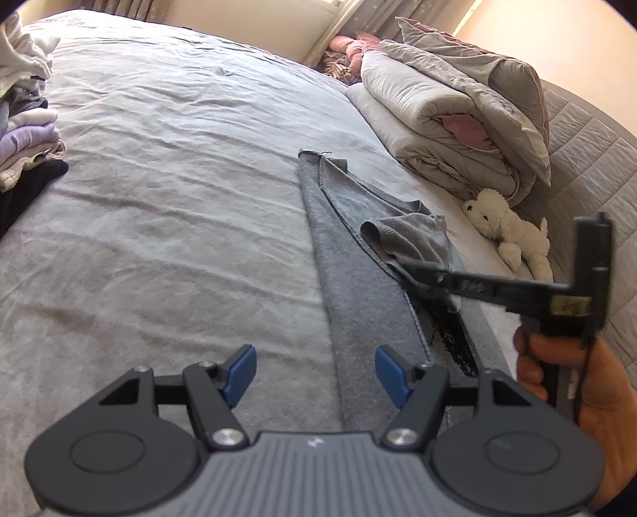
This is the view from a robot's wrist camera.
Q: Check whether the distance from the camera to point (340, 249) is below 20 cm.
A: No
Q: Check whether the distance from the camera to point (467, 343) is below 61 cm.
A: Yes
Q: Check whether the distance from the camera to point (405, 257) is below 63 cm.
A: Yes
